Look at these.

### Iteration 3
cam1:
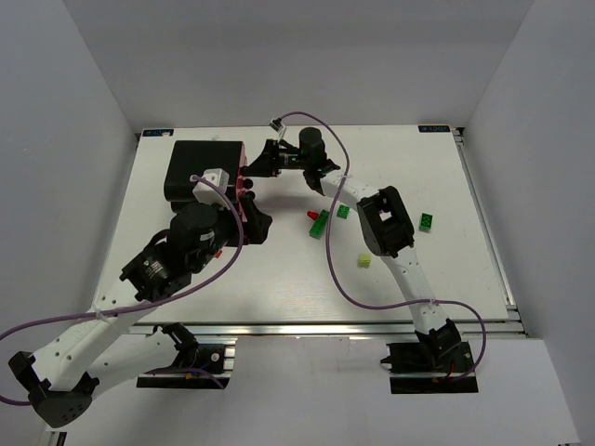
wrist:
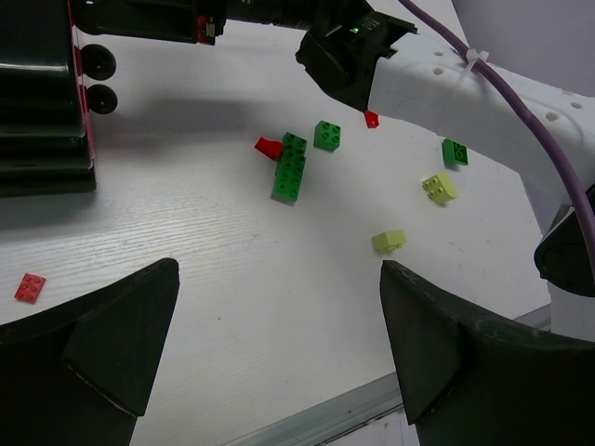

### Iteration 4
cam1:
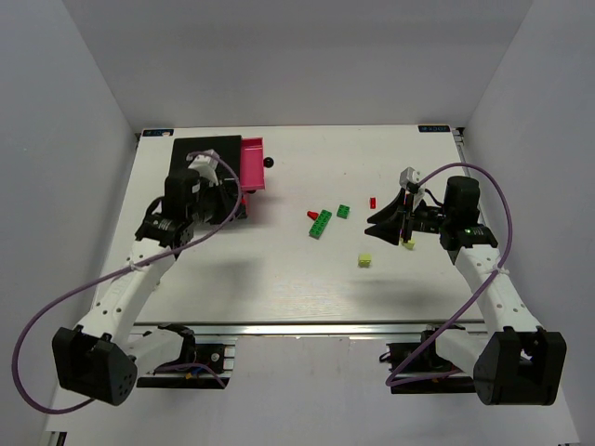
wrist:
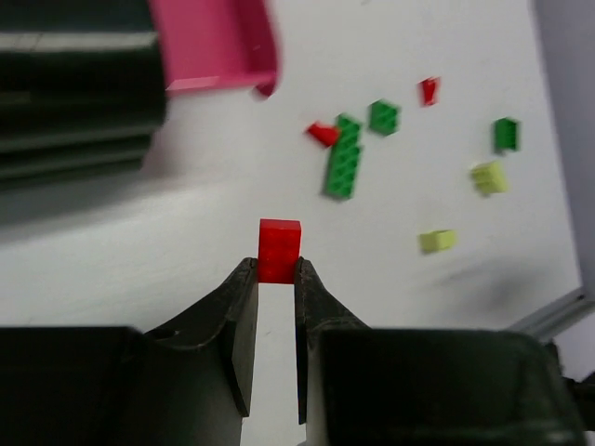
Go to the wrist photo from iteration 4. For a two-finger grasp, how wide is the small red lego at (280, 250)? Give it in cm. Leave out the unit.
1.6
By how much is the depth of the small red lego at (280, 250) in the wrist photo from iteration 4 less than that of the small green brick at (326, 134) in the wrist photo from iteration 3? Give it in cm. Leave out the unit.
36.3
